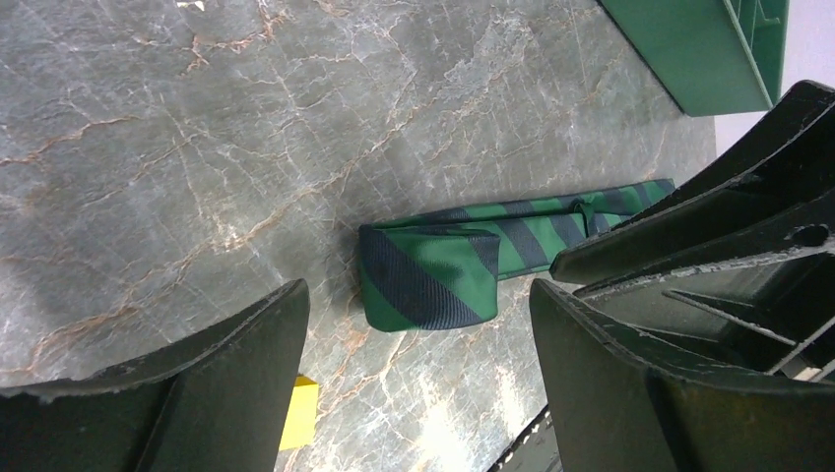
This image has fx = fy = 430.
To crop the yellow block at (x=296, y=437) out of this picture while leaving the dark green-and-navy plaid fabric necktie in, which edge, right or left, should the crop come from?
A) right
B) left
-> B
To wedge a folded napkin into the gap between the dark green-and-navy plaid fabric necktie and the yellow block at (x=296, y=437), which side of the yellow block at (x=296, y=437) should it go against, from the camera's view: left or right?
A) left
B) right
-> B
If you spun the picture half a turn, which of the yellow block at (x=296, y=437) or the dark green-and-navy plaid fabric necktie would sit higher in the frame?
A) the dark green-and-navy plaid fabric necktie
B) the yellow block
-> B
